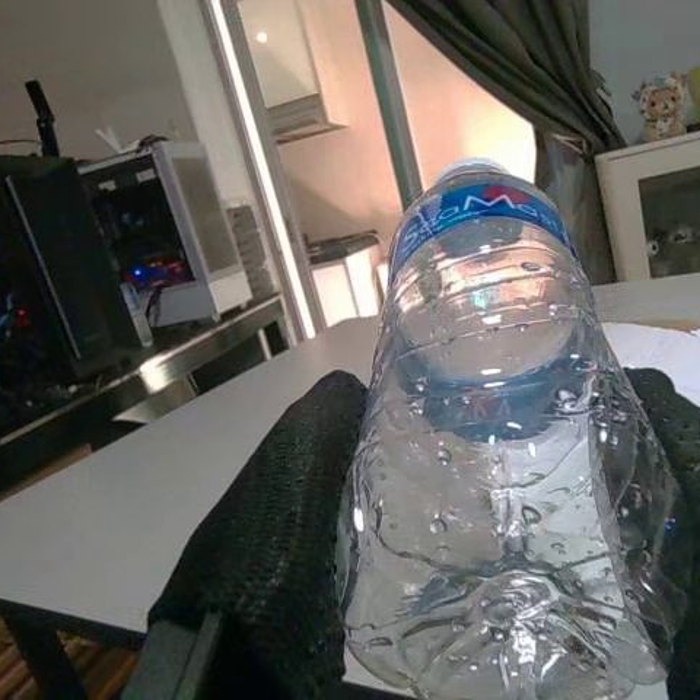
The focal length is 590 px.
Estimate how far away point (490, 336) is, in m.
0.091
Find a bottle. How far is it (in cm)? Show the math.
Position in the image: (512, 565)
Edge pixels: (362, 429), (649, 429)
Apparent size = 649 − 362 = 287 px
True size ≈ 3.9 cm
Distance from the camera = focal length × true size ÷ apparent size = 590 × 3.9 ÷ 287 = 8.0 cm
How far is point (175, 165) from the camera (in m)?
1.207
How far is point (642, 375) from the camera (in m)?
0.092
